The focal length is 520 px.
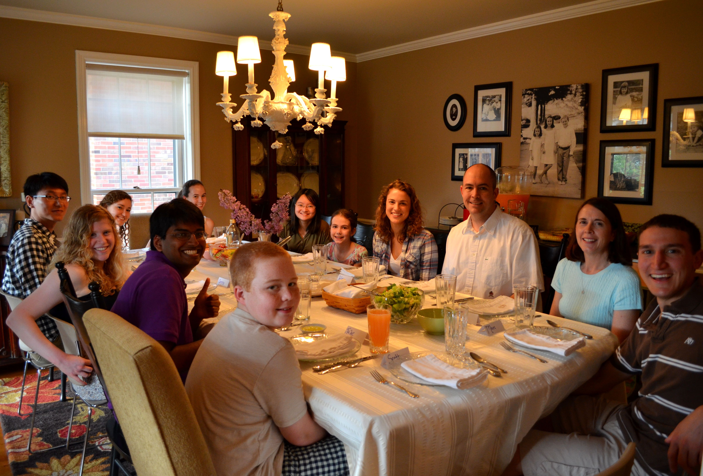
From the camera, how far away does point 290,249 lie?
411 centimetres

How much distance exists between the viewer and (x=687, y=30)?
367 cm

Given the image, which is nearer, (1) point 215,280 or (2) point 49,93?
(1) point 215,280

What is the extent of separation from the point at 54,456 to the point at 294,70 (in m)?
4.56

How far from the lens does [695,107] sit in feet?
12.0

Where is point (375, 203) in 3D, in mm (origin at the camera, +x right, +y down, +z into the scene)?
(285, -410, 6199)

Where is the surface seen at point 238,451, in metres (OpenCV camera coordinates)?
(-0.29, 0.54, 1.32)

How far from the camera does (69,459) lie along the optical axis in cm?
249

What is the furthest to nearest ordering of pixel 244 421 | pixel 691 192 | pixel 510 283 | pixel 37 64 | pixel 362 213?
pixel 362 213, pixel 37 64, pixel 691 192, pixel 510 283, pixel 244 421

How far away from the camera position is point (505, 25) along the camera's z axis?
4.71 meters

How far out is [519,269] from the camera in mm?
2771

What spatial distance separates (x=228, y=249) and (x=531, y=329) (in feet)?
6.34

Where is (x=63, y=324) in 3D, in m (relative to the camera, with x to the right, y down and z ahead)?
(-1.13, 0.34, 2.05)

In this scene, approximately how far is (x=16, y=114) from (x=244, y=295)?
4.09 m

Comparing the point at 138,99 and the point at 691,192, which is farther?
the point at 138,99

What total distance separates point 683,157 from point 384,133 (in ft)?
10.3

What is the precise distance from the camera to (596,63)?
4168 millimetres

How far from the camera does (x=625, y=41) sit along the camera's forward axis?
157 inches

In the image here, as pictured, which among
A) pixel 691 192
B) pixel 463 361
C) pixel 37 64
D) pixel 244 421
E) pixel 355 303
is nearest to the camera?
pixel 244 421

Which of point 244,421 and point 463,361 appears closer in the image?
point 244,421

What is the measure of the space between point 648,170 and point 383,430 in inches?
141

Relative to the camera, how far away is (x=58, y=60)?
14.9ft

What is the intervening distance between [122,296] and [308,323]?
0.68 meters
